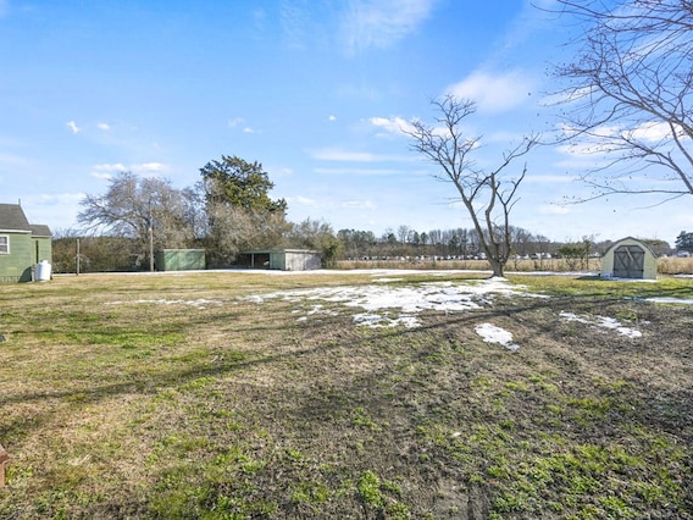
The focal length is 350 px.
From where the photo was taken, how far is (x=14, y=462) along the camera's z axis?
2.12 m

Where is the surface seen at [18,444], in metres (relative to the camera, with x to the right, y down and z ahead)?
(-2.14, 1.21, 2.31)

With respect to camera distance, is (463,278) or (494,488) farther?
(463,278)

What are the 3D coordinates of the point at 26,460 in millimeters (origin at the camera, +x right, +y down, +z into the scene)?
(-1948, 1222, 2155)

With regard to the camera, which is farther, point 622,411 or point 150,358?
point 150,358

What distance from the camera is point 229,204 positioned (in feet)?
107

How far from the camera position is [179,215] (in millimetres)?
29712

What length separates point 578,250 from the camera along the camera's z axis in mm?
23587

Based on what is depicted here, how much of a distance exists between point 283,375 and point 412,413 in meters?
1.45

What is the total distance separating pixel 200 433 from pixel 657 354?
504cm

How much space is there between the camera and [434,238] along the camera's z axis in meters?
64.9

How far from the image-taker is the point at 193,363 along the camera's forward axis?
403 centimetres

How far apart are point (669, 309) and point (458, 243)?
49.1m

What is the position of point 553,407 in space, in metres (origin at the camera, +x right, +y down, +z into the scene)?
(1.71, 1.22, 2.89)

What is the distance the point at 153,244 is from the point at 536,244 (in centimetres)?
4615

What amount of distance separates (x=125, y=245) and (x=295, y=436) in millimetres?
30021

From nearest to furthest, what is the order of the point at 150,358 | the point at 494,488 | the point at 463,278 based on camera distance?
the point at 494,488 → the point at 150,358 → the point at 463,278

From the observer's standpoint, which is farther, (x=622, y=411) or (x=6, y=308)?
(x=6, y=308)

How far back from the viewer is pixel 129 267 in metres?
27.3

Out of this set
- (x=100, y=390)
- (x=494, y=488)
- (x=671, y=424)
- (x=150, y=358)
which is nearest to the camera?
(x=494, y=488)

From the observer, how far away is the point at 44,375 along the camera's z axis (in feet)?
11.8

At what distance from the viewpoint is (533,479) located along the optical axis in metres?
1.98

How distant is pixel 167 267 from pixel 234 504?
28087 mm
